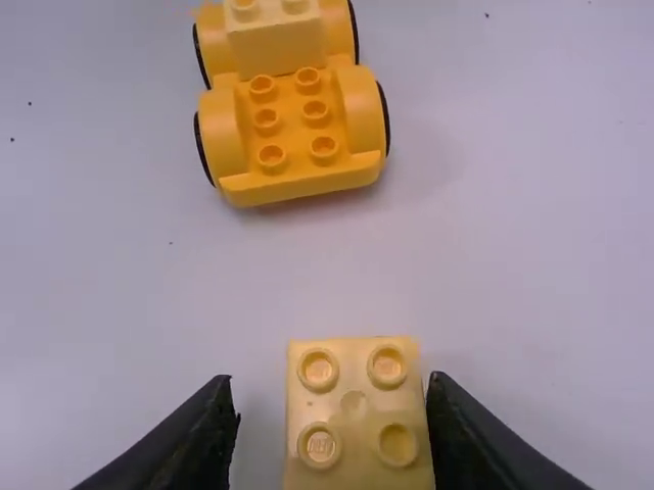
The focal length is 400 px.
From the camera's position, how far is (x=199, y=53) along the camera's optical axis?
0.15 m

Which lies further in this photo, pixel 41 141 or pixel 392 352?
pixel 41 141

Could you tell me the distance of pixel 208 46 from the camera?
13.9 cm

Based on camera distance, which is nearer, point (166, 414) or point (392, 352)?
point (392, 352)

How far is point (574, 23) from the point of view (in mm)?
179

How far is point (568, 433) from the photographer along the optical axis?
104mm

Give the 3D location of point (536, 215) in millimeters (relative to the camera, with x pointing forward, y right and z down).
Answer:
(134, 70, -11)

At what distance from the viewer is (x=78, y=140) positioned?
6.36 inches

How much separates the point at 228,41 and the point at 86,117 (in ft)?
0.25

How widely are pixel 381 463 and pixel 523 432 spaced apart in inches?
1.84

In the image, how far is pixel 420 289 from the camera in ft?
0.41

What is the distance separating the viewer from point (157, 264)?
5.25 inches

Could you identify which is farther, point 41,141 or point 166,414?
point 41,141

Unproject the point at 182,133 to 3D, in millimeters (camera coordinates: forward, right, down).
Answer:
(160, -59, -47)

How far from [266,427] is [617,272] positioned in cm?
11.6

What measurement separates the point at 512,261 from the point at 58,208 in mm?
160

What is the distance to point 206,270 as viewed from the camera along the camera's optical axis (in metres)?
0.13
